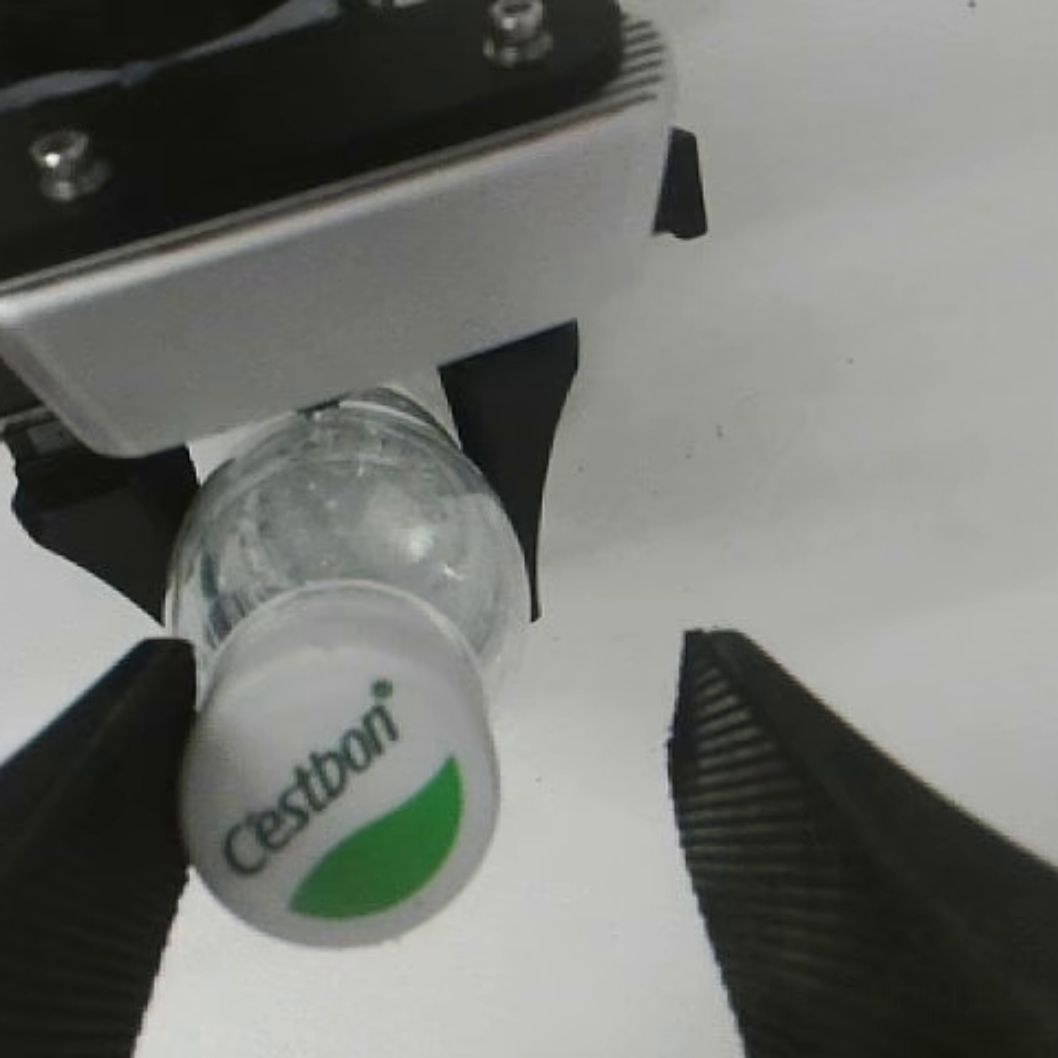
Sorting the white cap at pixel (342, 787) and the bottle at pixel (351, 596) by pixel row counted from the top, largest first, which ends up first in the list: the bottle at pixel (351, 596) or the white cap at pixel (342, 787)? the white cap
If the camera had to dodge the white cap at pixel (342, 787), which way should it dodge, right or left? right
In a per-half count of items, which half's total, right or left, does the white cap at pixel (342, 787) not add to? right
